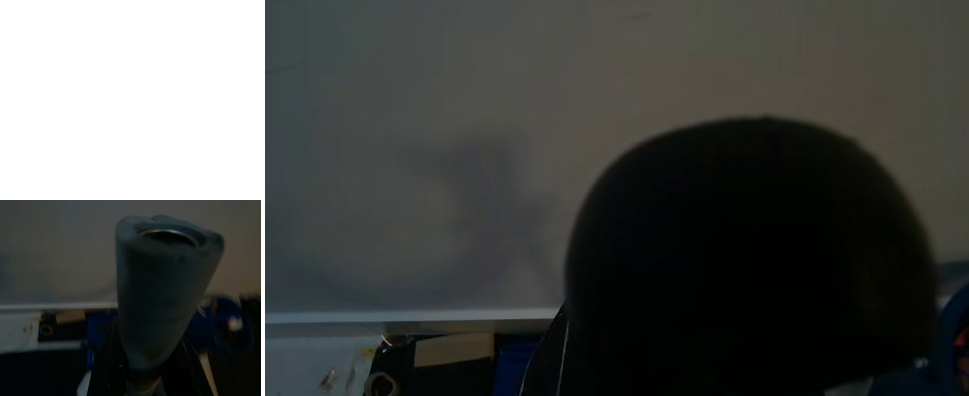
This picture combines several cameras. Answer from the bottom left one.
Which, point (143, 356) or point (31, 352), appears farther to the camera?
point (31, 352)

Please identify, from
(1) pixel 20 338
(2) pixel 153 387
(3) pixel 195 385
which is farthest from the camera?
(1) pixel 20 338

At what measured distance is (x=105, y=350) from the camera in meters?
0.069

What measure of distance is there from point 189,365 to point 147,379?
22mm

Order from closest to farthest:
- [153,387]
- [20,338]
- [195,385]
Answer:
[195,385] < [153,387] < [20,338]

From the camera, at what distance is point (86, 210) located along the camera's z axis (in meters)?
0.271

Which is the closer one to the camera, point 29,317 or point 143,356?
point 143,356

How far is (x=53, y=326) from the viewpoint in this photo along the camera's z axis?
0.713 m

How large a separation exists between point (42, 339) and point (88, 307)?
227 millimetres

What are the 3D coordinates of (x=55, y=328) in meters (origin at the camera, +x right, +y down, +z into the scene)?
(-0.330, 0.133, 0.715)

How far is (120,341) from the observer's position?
71 millimetres

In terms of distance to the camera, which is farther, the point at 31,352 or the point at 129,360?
the point at 31,352

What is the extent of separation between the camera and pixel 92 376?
0.065 metres

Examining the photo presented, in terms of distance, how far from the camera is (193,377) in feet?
0.207

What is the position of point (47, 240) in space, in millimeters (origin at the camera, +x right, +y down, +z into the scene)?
(-165, -112, 318)

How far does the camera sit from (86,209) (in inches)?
10.59

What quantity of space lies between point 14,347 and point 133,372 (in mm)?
753

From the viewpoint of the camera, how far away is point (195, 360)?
2.71 inches

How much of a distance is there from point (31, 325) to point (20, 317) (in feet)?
0.175

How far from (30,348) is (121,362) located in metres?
0.746

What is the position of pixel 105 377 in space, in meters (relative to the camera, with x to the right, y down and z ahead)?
(-0.010, 0.030, 0.062)

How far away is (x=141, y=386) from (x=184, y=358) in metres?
0.026

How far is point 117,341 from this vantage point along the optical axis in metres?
0.071
